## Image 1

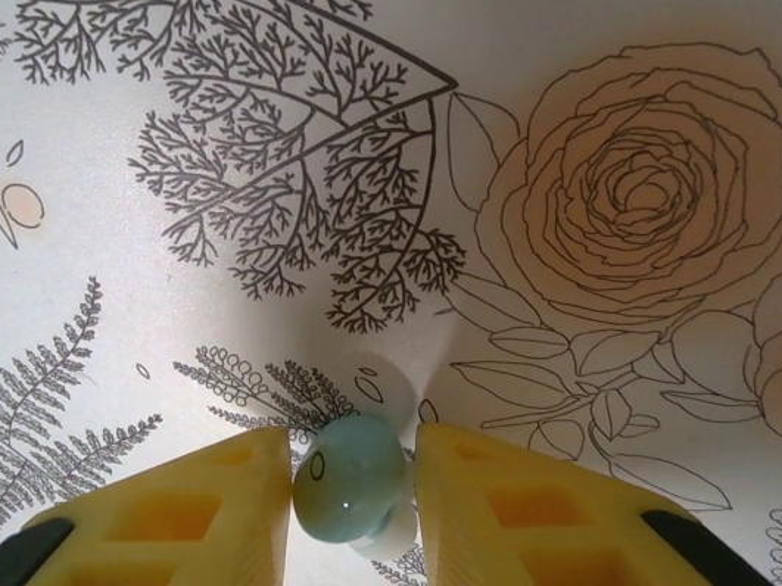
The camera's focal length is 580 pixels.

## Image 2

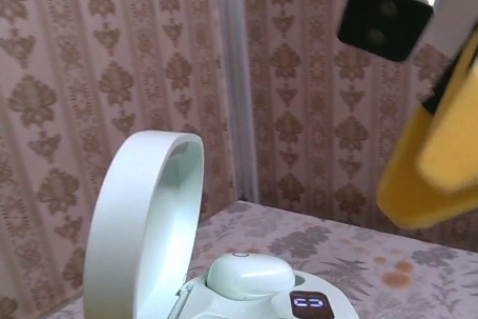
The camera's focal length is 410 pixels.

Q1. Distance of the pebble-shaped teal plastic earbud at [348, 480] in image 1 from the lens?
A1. 8.5 cm

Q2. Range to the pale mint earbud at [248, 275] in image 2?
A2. 9.1 cm

